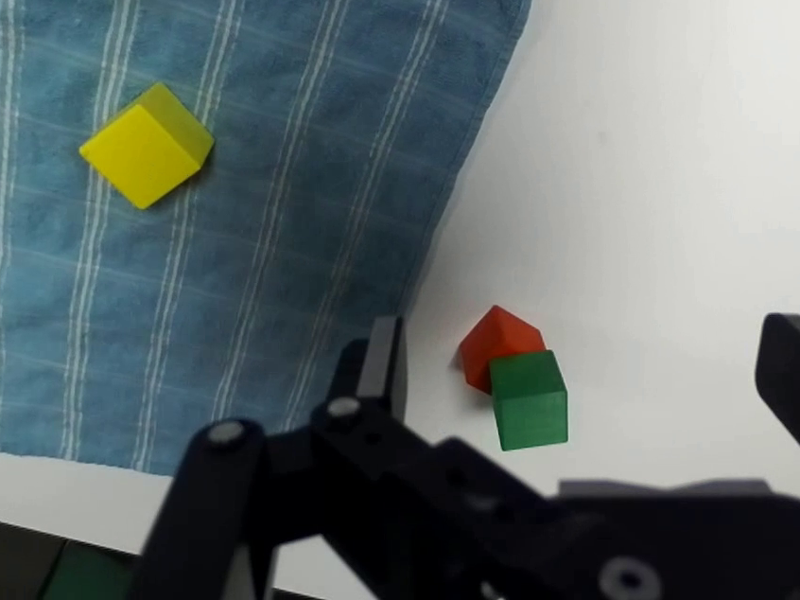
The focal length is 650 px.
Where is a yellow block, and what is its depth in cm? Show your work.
Location: (147, 151)
Edge pixels: (111, 183), (190, 112)
Span in the image = √((190 - 111)² + (183 - 112)²) = 106 px
Real span ≈ 6.4 cm
Distance from the camera = focal length × real span / span in the image = 650 × 6.4 / 106 = 39.2 cm
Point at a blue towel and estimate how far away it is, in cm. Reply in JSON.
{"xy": [79, 324], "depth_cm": 49.1}
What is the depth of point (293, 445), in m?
0.116
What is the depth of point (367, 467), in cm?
9.9
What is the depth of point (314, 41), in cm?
40.4
